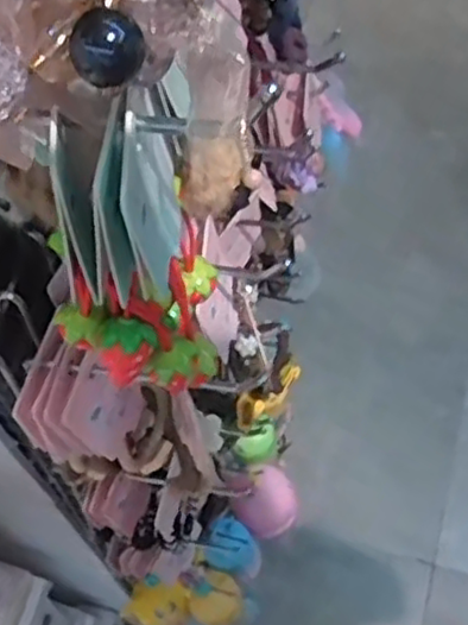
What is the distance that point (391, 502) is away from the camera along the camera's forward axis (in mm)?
1465

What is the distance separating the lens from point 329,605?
1.41m

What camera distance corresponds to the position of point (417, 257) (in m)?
1.68

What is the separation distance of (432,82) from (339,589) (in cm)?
118.5

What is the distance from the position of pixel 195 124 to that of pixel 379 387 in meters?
1.40

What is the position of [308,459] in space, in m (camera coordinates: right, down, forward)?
(0.142, 0.281, 1.474)

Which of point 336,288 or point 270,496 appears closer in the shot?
point 270,496

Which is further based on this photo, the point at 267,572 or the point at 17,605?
the point at 267,572

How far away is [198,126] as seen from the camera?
0.19 metres

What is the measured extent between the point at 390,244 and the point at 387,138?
267 mm

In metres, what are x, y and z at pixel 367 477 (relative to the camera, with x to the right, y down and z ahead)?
(0.257, 0.316, 1.479)

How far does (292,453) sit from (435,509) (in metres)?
0.29

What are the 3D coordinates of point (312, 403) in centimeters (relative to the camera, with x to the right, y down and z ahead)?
(15.4, 17.8, 151.1)

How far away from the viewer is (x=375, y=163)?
1759 mm

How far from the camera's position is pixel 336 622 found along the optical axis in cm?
140.5

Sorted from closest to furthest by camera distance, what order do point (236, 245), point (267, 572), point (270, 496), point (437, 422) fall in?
point (236, 245), point (270, 496), point (267, 572), point (437, 422)

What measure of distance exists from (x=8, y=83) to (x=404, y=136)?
5.663 feet

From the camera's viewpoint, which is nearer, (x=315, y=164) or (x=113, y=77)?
(x=113, y=77)

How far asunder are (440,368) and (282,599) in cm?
55.6

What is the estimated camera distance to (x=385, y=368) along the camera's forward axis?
1561 millimetres

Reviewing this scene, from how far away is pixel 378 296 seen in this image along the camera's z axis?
1.63 meters

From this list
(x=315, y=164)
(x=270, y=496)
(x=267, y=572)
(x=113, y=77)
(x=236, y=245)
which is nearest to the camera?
(x=113, y=77)

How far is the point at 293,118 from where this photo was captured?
604mm
